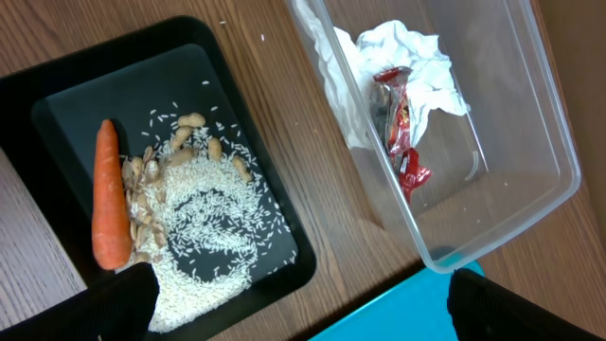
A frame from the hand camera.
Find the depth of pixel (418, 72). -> 331 millimeters
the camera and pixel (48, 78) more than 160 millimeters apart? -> yes
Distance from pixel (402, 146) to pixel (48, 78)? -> 327 millimeters
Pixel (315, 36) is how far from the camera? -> 306 millimeters
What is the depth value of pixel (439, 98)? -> 348 millimeters
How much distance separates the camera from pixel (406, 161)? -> 320 millimeters
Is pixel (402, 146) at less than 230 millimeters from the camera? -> no
